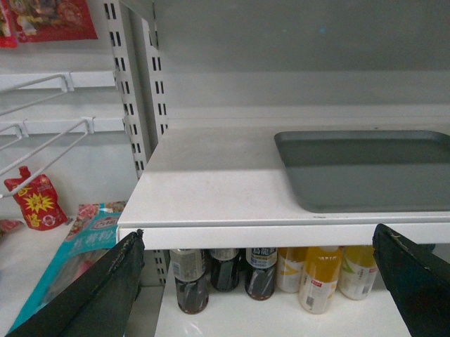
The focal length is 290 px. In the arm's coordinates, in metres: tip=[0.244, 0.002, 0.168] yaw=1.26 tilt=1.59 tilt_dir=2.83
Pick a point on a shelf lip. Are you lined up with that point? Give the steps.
Shelf lip: pixel (210, 234)
Going straight down, the gripper lands: below the picture
Offset right in the picture ≈ -0.034 m
Offset up in the picture ≈ 0.201 m
Picture right, in the arm's axes = (cos(yaw), sin(yaw)) = (cos(1.26), sin(1.26)) = (0.306, 0.952)
Picture up, in the arm's axes = (-sin(yaw), cos(yaw)) = (-0.952, 0.306)
Move = offset right * picture right + offset up * picture up = -0.034 * (0.306, 0.952) + 0.201 * (-0.952, 0.306) = (-0.202, 0.029) m
Goal = tip + move = (0.244, 0.002) + (-0.202, 0.029) = (0.042, 0.031) m
Distance to move = sqrt((-0.202)^2 + 0.029^2) = 0.204 m
Lined up (within 0.02 m)? 0.204 >= 0.02, so no
